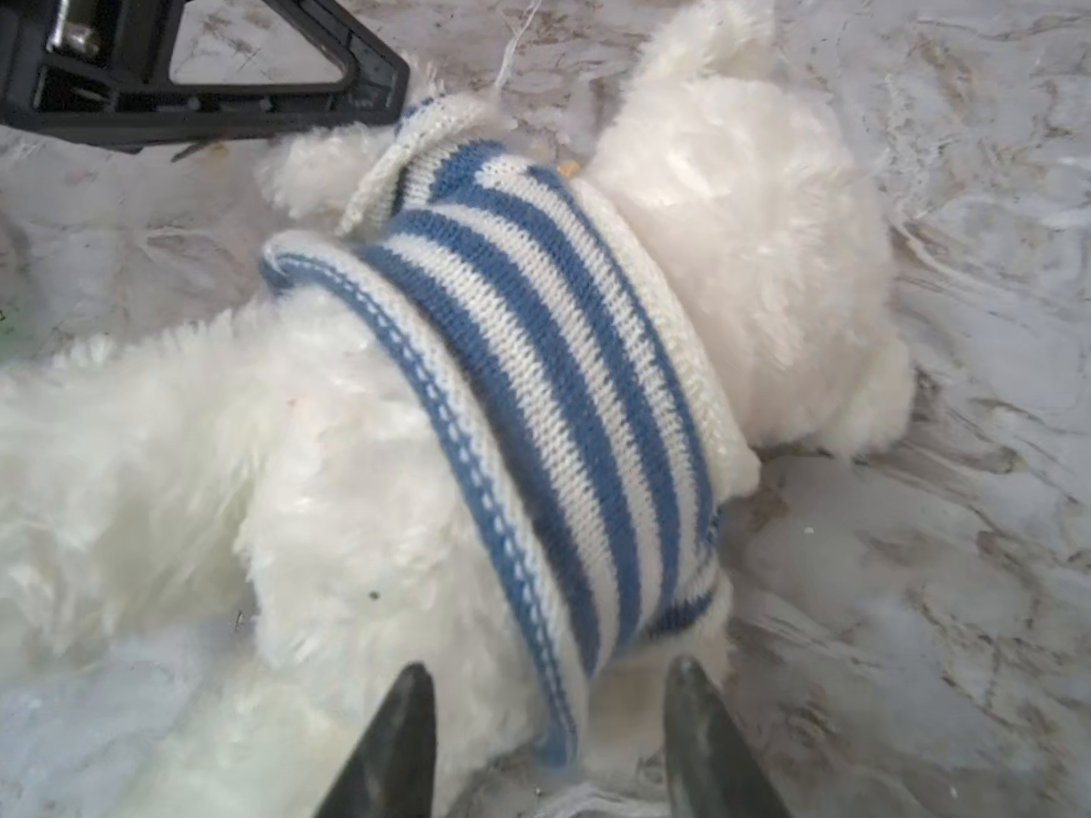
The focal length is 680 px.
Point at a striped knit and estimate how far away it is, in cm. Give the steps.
Pixel: (508, 290)
Edge pixels: (448, 462), (688, 323)
Size in pixels = √((688 - 448)² + (462 - 323)²) = 277 px
Real size ≈ 6.0 cm
Depth = focal length × real size / size in pixels = 680 × 6.0 / 277 = 14.7 cm
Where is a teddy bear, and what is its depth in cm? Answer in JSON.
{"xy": [441, 453], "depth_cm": 13.1}
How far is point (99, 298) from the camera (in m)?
0.329
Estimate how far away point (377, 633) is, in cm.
13.2
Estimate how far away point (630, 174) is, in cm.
18.1
